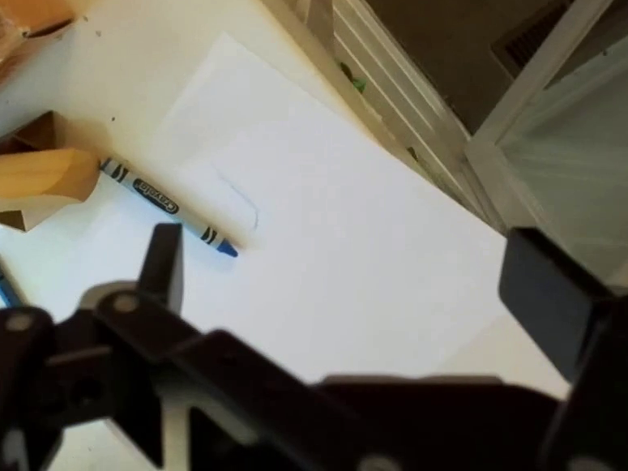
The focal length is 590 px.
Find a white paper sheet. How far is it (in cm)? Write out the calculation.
Location: (355, 291)
Edges: (155, 139), (453, 353)
Apparent size = √((453 − 155)² + (353 − 139)²) = 367 px
True size ≈ 21.1 cm
Depth = focal length × true size ÷ apparent size = 590 × 21.1 ÷ 367 = 33.9 cm
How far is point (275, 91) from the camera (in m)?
0.297
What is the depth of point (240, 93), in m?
0.300
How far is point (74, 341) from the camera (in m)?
0.112
